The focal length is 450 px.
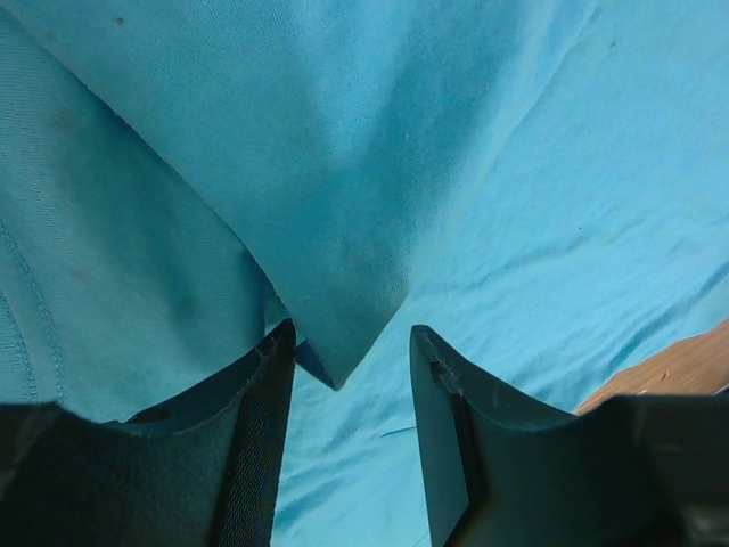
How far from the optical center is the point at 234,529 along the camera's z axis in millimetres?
73

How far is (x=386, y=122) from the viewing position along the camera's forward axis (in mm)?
130

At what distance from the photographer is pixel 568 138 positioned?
7.03 inches

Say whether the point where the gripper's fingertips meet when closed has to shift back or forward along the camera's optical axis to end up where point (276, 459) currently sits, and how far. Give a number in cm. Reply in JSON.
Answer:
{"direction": "back", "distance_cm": 4.1}

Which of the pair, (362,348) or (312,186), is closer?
(312,186)

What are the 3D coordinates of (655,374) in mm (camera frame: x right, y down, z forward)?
(233, 79, 356)

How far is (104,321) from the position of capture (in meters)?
0.130

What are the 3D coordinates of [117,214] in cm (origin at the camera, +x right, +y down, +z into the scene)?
(-6.5, -1.6, 11.6)

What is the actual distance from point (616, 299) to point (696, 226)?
0.064 meters

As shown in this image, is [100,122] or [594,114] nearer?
[100,122]

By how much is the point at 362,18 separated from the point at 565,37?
0.268 ft

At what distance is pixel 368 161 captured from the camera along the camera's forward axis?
0.134 meters

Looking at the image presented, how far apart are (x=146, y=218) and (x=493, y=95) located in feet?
0.356

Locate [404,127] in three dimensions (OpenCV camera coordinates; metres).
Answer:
(0.012, -0.044, 0.132)

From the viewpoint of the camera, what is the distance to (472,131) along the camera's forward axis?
141 mm

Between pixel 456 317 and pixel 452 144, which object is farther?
pixel 456 317

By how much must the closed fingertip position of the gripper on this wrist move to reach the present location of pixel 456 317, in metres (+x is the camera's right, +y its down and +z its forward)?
(0.044, 0.000, 0.052)

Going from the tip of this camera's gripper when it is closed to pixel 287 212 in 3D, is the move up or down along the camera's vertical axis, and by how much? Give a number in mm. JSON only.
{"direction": "up", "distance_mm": 37}

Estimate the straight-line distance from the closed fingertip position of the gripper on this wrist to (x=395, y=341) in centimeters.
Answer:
4.4

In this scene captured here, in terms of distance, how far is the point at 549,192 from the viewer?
189mm

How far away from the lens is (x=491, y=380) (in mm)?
97

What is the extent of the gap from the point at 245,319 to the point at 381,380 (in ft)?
0.246

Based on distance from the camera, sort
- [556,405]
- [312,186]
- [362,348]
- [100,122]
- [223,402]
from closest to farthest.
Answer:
[223,402], [100,122], [312,186], [362,348], [556,405]

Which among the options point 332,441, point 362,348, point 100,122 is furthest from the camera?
point 332,441

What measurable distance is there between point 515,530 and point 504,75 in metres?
0.125

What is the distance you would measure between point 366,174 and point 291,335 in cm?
5.4

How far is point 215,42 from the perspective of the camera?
0.326 feet
